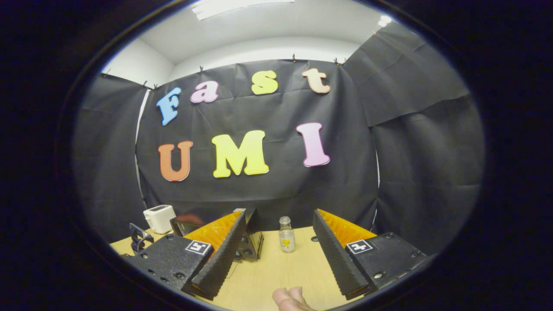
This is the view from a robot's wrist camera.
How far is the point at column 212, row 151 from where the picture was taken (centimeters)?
78.9 cm.
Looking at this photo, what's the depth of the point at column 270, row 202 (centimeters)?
75.4 cm.
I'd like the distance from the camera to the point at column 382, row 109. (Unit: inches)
25.0 in.
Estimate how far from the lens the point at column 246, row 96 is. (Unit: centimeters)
84.4 cm.
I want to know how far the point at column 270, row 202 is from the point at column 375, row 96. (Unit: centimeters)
103.4 cm.
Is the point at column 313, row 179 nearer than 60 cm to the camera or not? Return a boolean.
False
